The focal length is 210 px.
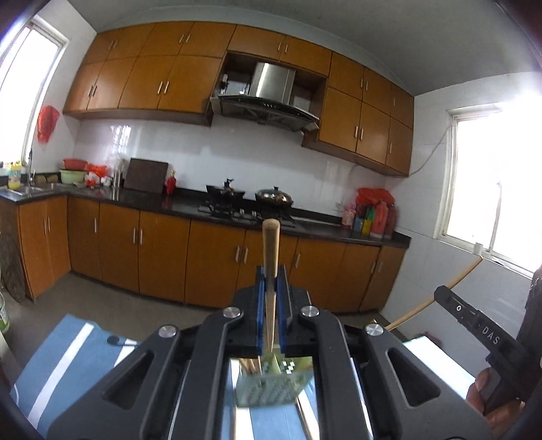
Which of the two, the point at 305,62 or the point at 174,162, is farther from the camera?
the point at 174,162

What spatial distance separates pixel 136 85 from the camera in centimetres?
117.5

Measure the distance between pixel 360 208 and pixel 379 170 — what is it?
484 millimetres

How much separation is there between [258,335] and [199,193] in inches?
73.47

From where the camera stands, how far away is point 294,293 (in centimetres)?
9.3

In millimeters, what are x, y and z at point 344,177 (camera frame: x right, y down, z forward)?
(767, -456, 2047)

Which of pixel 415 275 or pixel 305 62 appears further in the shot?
pixel 415 275

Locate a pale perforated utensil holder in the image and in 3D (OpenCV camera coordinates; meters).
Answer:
(271,386), at (0.002, 0.279, 0.269)

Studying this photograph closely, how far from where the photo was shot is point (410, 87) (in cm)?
163.4

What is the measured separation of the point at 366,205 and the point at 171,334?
2.19 metres

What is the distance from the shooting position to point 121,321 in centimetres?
102.1

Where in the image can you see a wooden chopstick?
[270, 244]

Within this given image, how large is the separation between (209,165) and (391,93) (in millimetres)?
2000

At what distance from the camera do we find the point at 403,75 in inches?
59.55

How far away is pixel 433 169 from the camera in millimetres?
1467

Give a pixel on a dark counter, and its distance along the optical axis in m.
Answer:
(152,200), 1.418 m

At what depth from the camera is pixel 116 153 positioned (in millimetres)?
1552

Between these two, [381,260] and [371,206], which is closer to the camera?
[381,260]

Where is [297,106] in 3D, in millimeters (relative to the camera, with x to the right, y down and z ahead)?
(264, -1128, 1821)

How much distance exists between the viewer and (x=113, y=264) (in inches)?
48.86
